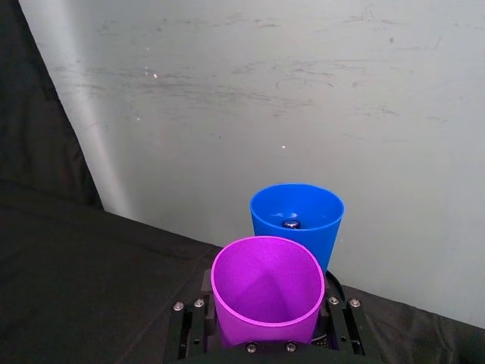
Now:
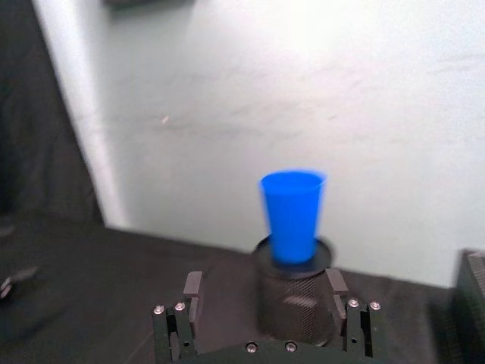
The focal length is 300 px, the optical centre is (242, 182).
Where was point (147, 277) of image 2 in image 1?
[118, 281]
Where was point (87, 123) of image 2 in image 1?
[70, 74]
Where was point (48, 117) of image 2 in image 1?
[19, 67]
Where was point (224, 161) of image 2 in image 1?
[223, 128]
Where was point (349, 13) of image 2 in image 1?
out of view
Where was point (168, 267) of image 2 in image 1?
[145, 267]
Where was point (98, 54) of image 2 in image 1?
out of view
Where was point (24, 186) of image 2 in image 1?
out of view
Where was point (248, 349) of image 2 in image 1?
on the gripper
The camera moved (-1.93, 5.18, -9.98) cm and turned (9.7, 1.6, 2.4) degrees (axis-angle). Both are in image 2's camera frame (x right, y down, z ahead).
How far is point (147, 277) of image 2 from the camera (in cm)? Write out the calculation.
In image 1: (118, 281)
Lens distortion: small
Corrected for the turn = (118, 281) rotated by (-9.7, -1.6, -2.4) degrees = (104, 349)
Shift in y = 349 - 277 = 72 px
Pixels from centre = 349 - 182 = 167 px
Depth = (focal length * move down - pixels from centre * move ahead) / shift = (300 * 5.18 - 167 * (-9.98)) / 72 = (1554 - (-1666.66)) / 72 = 3220.66 / 72 = 44.7 cm
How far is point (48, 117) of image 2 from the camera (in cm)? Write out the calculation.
In image 1: (19, 67)
Lens distortion: small
Corrected for the turn = (19, 67) rotated by (-9.7, -1.6, -2.4) degrees = (13, 130)
Shift in x = 13 - 48 = -35 px
Pixels from centre = 13 - 242 = -229 px
Depth = (focal length * move right - pixels from centre * move ahead) / shift = (300 * (-1.93) - (-229) * (-9.98)) / (-35) = (-579 - 2285.42) / (-35) = -2864.42 / (-35) = 81.8 cm
